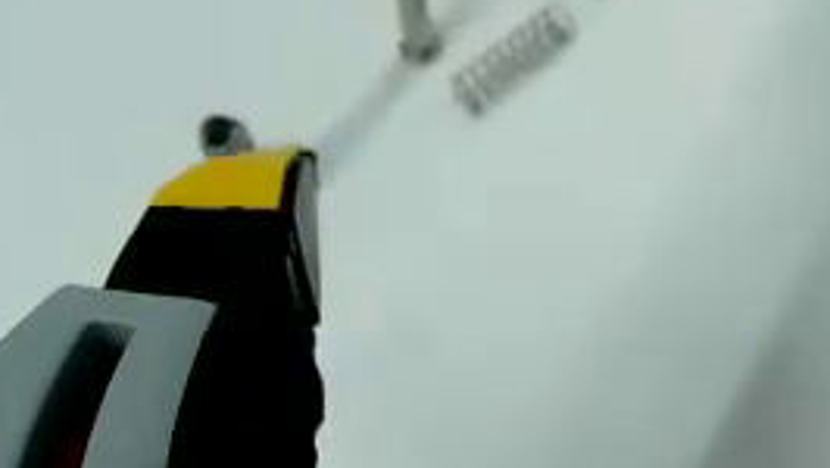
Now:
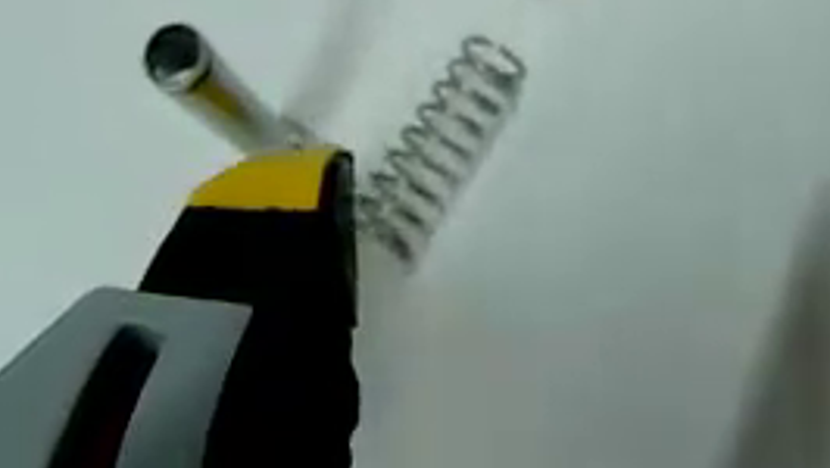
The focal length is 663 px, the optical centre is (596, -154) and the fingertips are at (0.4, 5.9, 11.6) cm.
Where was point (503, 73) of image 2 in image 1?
[560, 45]
